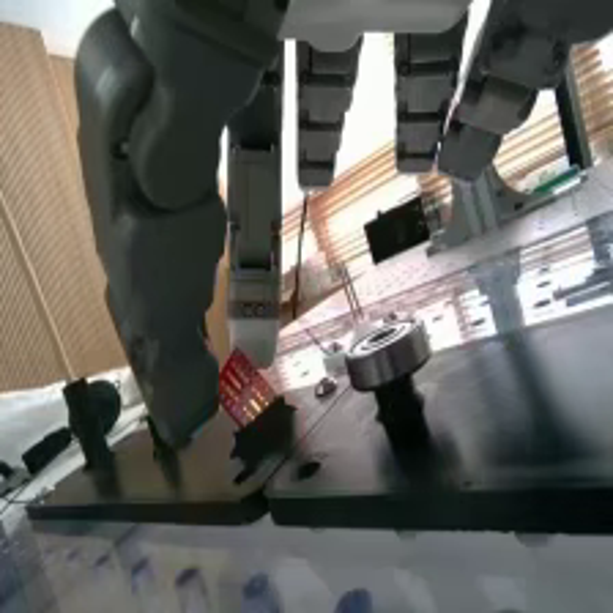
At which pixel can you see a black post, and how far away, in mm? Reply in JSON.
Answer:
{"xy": [403, 414], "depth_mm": 102}

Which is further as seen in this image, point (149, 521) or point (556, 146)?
point (556, 146)

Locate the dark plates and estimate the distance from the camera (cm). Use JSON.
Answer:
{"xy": [466, 411], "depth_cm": 9.0}

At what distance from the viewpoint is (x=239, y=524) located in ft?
0.344

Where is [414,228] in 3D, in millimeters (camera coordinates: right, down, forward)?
(705, -393, 2540)

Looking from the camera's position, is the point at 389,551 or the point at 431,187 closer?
the point at 389,551

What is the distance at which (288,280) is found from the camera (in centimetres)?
340.4

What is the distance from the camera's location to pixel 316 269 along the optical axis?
3.172 metres

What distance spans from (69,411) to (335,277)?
9.664 ft

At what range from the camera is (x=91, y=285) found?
251.1 cm

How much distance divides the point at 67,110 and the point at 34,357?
1.326m

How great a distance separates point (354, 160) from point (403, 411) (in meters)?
2.982

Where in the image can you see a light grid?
(247,389)

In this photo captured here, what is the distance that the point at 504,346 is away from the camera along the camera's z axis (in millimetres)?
114

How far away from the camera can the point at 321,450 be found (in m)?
0.108

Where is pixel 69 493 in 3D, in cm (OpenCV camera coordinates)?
(-12.7, 7.5, 19.6)

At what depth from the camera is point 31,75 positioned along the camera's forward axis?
2.459m

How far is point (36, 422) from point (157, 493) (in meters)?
0.936

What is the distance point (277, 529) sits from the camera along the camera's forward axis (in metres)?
0.096

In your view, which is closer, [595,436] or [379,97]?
[595,436]
